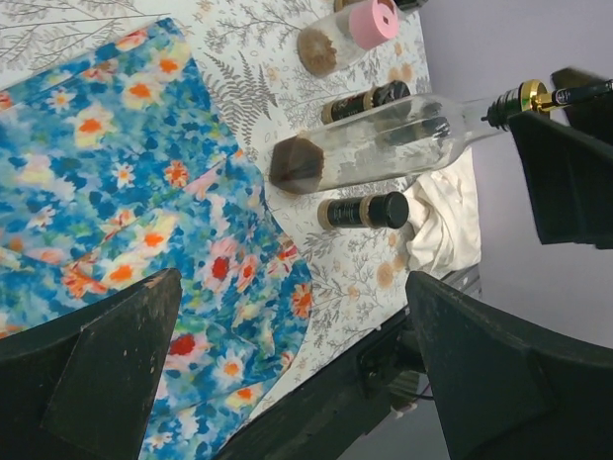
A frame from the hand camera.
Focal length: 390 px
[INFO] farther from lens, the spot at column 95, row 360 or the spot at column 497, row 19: spot at column 497, row 19
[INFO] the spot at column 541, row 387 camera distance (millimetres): 69
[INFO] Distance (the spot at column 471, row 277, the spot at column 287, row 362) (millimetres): 522
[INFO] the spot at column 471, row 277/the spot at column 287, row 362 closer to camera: spot at column 287, row 362
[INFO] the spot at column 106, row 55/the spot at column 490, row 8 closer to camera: spot at column 106, row 55
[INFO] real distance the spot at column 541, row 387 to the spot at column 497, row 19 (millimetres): 727
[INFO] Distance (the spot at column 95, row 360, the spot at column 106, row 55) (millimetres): 299
